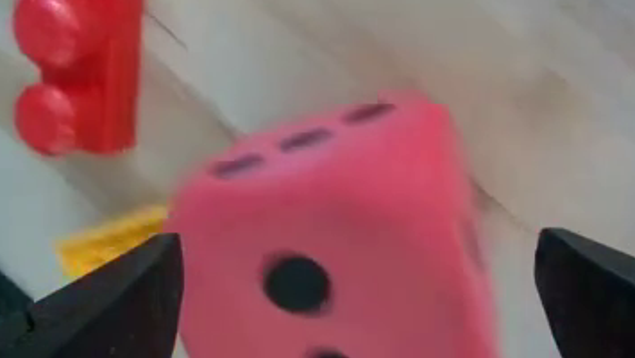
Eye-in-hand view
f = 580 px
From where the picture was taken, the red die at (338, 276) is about 136 mm away.
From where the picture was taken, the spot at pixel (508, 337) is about 221 mm away.
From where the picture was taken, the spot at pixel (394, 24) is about 193 mm away.
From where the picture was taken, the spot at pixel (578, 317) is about 93 mm away.
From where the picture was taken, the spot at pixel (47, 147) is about 202 mm away.
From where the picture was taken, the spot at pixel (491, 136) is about 197 mm away.
